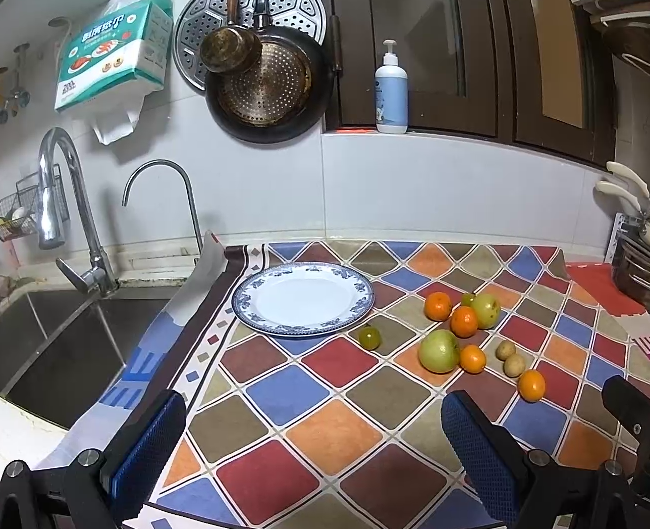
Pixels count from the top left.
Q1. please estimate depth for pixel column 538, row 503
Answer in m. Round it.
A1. 0.04 m

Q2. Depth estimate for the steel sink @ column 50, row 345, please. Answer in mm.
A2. 410 mm

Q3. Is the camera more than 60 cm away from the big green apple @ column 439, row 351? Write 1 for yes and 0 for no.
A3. 0

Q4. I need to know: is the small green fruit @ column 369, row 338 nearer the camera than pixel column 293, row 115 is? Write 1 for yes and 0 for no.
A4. 1

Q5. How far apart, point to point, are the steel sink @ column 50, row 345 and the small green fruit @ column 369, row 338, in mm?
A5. 590 mm

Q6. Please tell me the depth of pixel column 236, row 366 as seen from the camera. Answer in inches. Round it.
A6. 14 in

